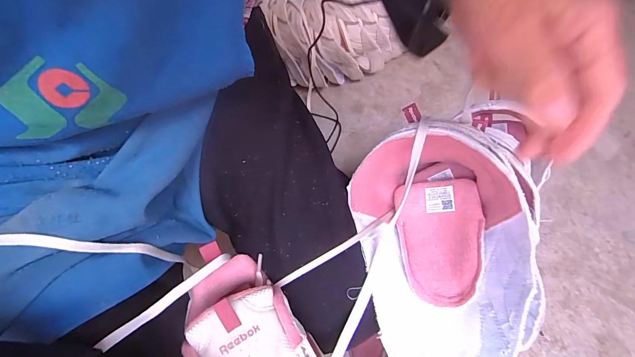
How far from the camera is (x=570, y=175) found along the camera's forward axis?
777 millimetres

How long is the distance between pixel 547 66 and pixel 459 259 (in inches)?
6.85

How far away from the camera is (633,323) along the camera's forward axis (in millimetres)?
638

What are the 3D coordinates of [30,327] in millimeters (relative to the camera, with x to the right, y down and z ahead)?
(-210, 109, 239)

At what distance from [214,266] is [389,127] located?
0.59 metres

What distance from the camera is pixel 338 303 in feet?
0.90

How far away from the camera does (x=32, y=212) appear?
0.847ft

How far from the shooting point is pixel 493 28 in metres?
0.18

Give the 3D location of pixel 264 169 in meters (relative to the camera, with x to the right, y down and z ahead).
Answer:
(-0.048, -0.008, 0.297)

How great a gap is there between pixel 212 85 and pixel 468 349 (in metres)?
0.29

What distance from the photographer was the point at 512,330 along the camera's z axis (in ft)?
0.77

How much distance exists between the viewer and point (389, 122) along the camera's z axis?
786mm

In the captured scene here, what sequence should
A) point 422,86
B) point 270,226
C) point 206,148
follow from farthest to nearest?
point 422,86
point 206,148
point 270,226

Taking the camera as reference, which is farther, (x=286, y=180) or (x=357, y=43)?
(x=357, y=43)

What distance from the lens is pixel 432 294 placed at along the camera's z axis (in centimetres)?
28.5

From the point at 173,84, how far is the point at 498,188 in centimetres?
26.9

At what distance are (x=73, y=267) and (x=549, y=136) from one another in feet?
1.10

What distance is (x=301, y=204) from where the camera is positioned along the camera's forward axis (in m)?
0.29

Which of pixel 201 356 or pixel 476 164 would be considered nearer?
pixel 201 356

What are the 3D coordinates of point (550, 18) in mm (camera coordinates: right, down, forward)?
(118, -81, 170)

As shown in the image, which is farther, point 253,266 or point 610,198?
point 610,198

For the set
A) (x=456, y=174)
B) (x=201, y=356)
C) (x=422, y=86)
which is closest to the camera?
(x=201, y=356)

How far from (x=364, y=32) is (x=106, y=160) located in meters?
0.57
